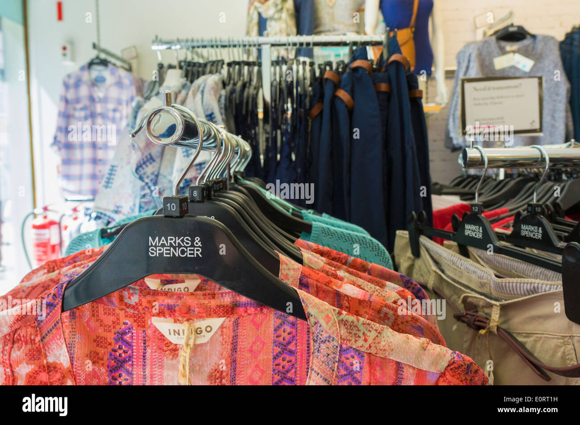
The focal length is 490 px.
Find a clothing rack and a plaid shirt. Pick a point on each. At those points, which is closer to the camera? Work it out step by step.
Clothing rack: pixel (271, 44), depth ≈ 211.2 cm
Plaid shirt: pixel (91, 125), depth ≈ 272.3 cm
Depths: 211.2 < 272.3
Closer to the camera: clothing rack
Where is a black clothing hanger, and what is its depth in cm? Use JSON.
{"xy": [198, 262], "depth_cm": 92.2}
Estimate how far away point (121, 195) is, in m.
1.915
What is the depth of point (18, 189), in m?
3.095
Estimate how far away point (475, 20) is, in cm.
322.2
